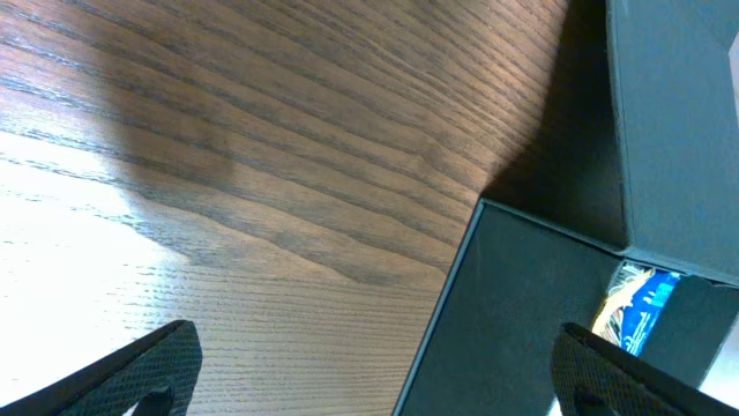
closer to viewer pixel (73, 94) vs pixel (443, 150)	Pixel (73, 94).
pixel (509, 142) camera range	0.214m.
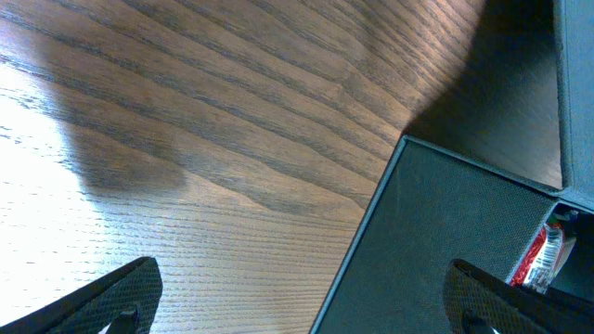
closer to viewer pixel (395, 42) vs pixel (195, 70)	Pixel (195, 70).
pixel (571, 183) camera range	0.111m.
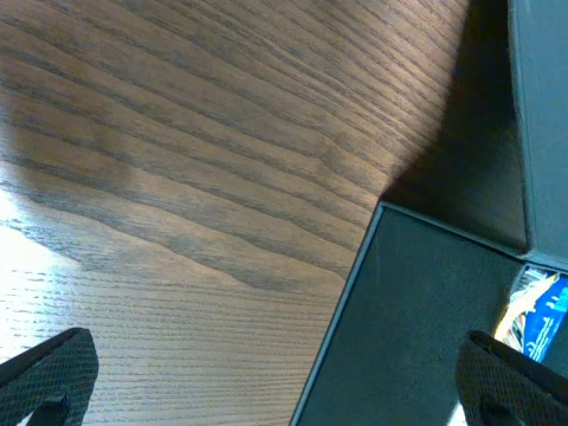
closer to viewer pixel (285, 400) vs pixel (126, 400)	Pixel (126, 400).
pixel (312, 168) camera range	0.188m.
